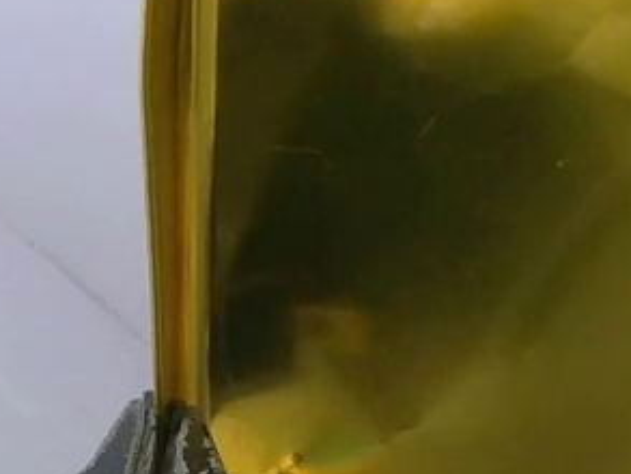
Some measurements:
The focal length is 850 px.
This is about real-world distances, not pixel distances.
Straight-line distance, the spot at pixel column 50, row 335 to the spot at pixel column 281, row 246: 58.2cm.
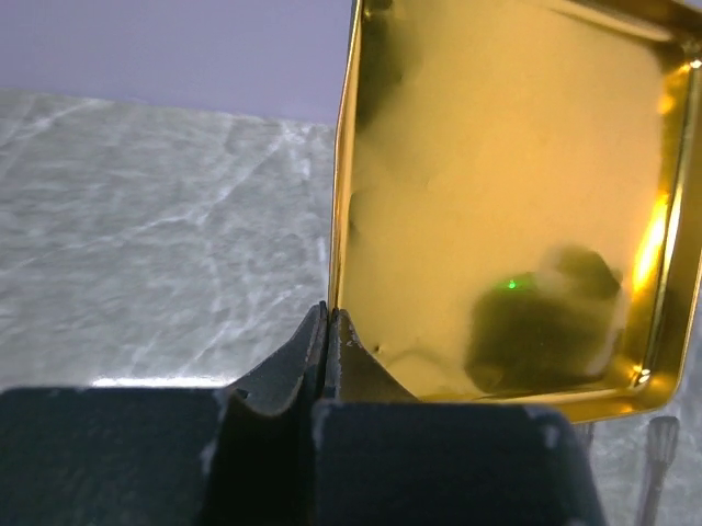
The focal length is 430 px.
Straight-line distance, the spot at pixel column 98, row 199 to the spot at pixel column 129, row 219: 4.3cm.
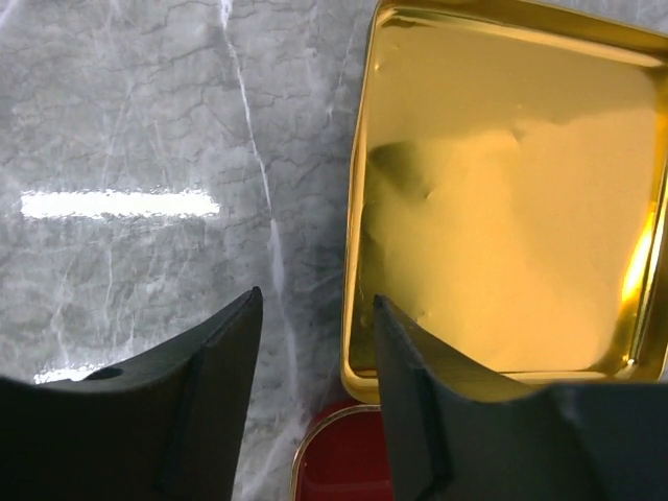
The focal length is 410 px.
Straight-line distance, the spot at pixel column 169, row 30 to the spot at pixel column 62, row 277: 10.5cm.
